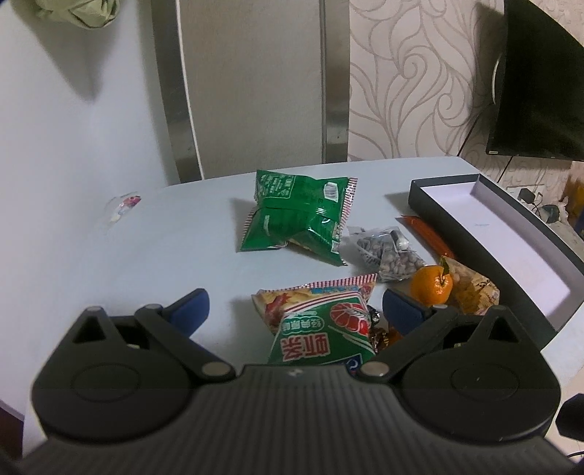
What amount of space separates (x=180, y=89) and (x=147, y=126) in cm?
13.8

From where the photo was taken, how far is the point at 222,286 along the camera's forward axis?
28.6cm

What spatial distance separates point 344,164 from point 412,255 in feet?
0.936

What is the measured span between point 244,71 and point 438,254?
0.466 metres

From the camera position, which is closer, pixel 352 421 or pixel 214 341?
pixel 352 421

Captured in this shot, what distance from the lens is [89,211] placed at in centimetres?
44.8

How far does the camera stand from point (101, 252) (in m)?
0.333

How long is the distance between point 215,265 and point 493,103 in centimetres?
79.6

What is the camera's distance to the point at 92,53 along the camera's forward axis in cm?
38.1

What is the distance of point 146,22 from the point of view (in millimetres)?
382

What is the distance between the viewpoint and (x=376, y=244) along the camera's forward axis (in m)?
0.287

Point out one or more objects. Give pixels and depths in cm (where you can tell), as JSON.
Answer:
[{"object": "empty dark box", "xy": [511, 234], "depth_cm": 33.2}, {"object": "clear nut bag", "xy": [386, 255]}, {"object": "green shrimp-chip bag", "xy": [321, 329], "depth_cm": 16.6}]

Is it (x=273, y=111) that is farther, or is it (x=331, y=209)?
(x=273, y=111)

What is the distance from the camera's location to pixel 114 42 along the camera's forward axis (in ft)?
1.271

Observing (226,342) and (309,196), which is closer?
(226,342)

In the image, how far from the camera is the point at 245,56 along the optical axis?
1.458ft

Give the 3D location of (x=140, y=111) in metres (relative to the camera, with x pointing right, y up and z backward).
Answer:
(-0.349, 0.260, -0.500)

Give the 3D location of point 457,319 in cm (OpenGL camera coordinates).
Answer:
(5.9, -3.4, -8.2)
